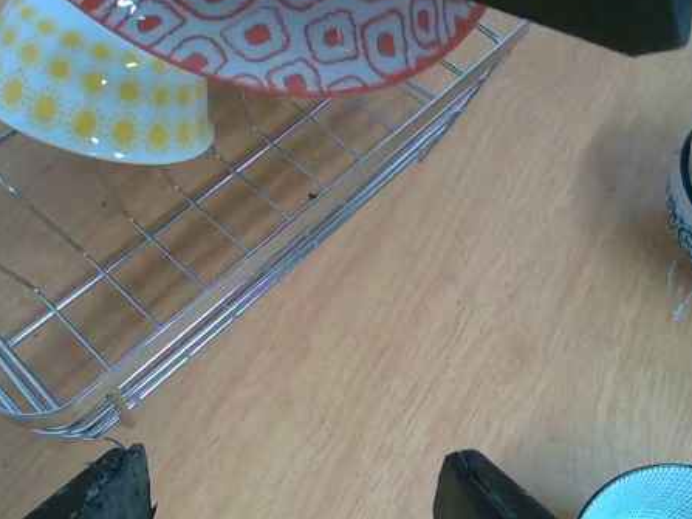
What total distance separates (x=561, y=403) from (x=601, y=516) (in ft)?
0.250

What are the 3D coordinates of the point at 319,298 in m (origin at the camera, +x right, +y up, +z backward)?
(-0.015, -0.021, -0.333)

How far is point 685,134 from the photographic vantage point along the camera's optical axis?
43.5cm

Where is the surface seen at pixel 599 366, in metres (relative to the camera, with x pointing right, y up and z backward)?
(0.135, -0.057, -0.337)

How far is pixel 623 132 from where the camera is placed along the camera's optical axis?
42.8cm

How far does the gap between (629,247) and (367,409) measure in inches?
7.62

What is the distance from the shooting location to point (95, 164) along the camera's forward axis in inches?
13.94

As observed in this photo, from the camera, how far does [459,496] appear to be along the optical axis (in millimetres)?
87

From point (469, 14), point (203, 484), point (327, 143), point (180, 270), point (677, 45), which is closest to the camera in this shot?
point (677, 45)

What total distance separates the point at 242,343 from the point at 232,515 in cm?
8.5

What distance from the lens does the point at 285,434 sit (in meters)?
0.294

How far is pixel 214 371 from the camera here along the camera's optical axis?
0.997 feet

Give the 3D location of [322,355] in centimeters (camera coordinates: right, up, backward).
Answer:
(-1.3, -5.0, -31.7)

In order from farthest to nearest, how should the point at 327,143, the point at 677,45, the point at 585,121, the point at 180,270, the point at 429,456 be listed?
the point at 585,121
the point at 327,143
the point at 180,270
the point at 429,456
the point at 677,45

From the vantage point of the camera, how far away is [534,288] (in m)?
0.356

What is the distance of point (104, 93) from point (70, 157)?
0.130m

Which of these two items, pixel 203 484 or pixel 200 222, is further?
pixel 200 222

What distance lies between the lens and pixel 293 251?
1.097 feet

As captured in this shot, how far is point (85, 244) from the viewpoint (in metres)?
0.329

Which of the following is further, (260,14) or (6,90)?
(6,90)

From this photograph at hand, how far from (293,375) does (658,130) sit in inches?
12.07

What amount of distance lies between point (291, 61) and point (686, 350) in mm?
297

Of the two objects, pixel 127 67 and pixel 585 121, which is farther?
pixel 585 121
